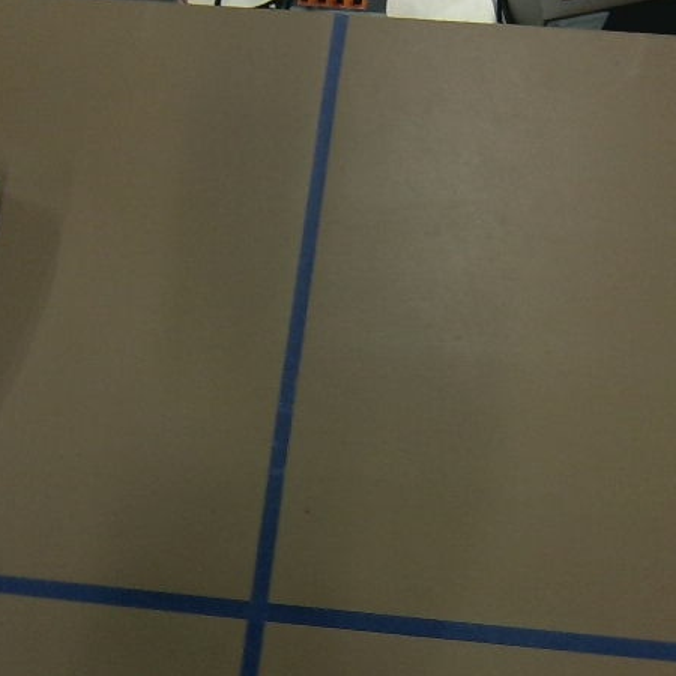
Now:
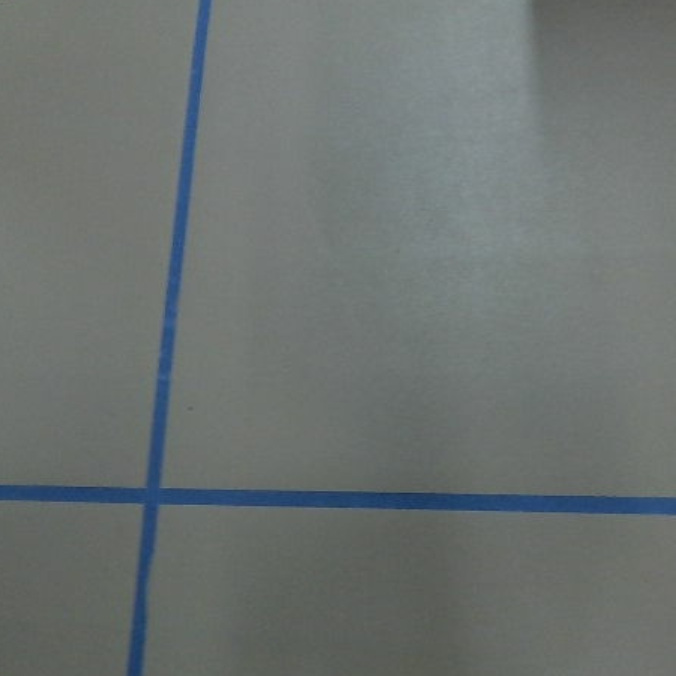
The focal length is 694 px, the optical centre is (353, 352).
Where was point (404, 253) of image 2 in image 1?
[551, 358]
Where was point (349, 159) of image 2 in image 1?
[491, 245]
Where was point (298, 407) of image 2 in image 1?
[429, 523]
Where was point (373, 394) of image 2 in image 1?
[514, 515]
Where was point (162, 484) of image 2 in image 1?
[271, 598]
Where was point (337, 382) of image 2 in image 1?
[474, 498]
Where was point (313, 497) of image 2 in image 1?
[445, 630]
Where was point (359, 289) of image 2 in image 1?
[501, 393]
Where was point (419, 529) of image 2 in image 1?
[564, 675]
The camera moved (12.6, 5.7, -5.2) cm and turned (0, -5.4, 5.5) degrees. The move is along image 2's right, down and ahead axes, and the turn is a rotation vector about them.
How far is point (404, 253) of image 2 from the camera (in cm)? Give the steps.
Match in image 1: (551, 358)
Lens distortion: small
With the camera's turn undone = (551, 358) rotated by (0, 5.4, -5.5) degrees = (623, 335)
Shift in x = 623 − 404 = 219 px
Pixels from centre = 623 − 353 = 270 px
Depth = (focal length × move right − pixels from centre × move ahead) ÷ shift = (694 × 12.6 − 270 × (-5.2)) ÷ 219 = (8744.4 − (-1404)) ÷ 219 = 10148.4 ÷ 219 = 46.3 cm
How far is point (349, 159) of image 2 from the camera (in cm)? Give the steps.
Match in image 1: (491, 245)
Lens distortion: small
With the camera's turn undone = (491, 245) rotated by (0, 5.4, -5.5) degrees = (549, 226)
Shift in x = 549 − 349 = 200 px
Pixels from centre = 549 − 353 = 196 px
Depth = (focal length × move right − pixels from centre × move ahead) ÷ shift = (694 × 12.6 − 196 × (-5.2)) ÷ 200 = (8744.4 − (-1019.2)) ÷ 200 = 9763.6 ÷ 200 = 48.8 cm
